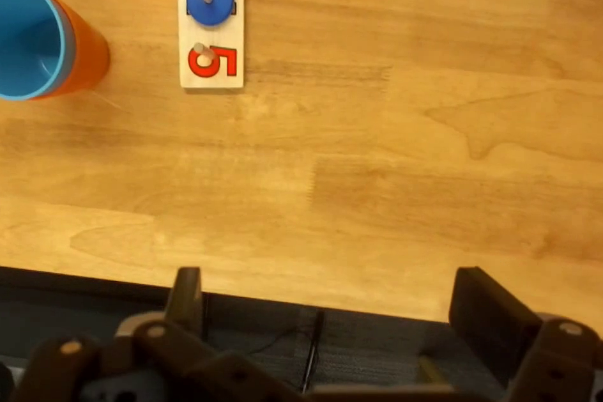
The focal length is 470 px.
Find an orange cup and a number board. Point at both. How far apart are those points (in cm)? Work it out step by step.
Orange cup: pixel (89, 68), depth ~ 37.2 cm
Number board: pixel (206, 72), depth ~ 39.9 cm
Gap across the image ~ 9.1 cm
Depth gap = 39.9 - 37.2 = 2.7 cm
Straight-line distance = sqrt(gap across the image**2 + depth gap**2) = sqrt(9.1**2 + 2.7**2) = 9.5 cm
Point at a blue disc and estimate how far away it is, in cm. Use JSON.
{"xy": [211, 20], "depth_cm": 38.3}
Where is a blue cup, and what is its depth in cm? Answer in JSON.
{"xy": [13, 32], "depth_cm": 37.4}
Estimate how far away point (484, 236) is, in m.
0.42
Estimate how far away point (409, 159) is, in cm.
40.9
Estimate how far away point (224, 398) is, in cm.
8.4
